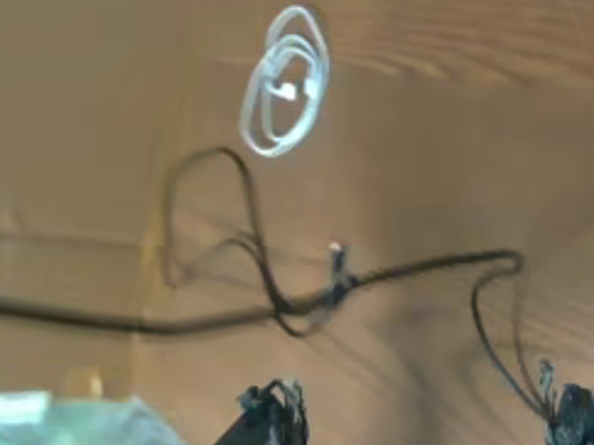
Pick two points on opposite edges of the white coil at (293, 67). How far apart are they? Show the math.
Physical size ≈ 16.3 cm
Endpoints: (264, 156), (311, 13)
Size in the image = sqrt((311 - 264)^2 + (156 - 13)^2) = 151 px
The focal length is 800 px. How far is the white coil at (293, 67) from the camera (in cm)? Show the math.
Depth = focal length * physical size / size in the image = 800 * 16.3 / 151 = 86.4 cm
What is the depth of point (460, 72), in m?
0.653
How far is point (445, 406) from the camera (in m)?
0.616
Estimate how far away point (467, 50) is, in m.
0.649
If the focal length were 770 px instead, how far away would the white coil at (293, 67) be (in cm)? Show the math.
Depth = focal length * physical size / size in the image = 770 * 16.3 / 151 = 83.1 cm
